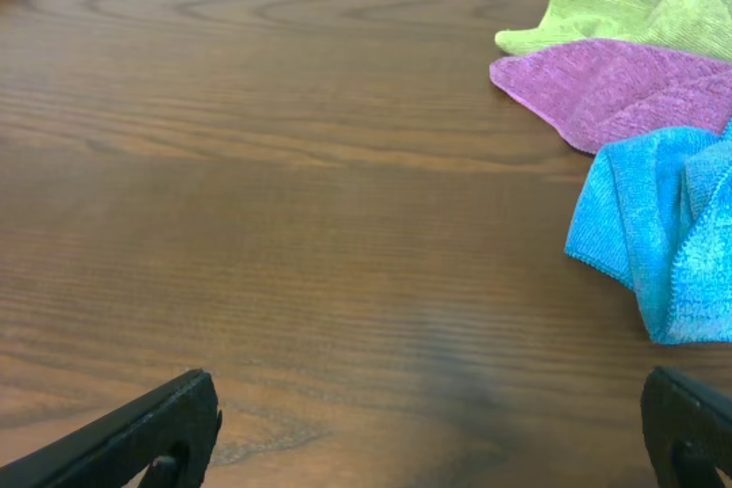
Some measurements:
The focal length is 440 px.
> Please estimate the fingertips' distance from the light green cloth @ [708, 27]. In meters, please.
0.390
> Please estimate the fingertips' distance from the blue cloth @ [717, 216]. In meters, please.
0.180
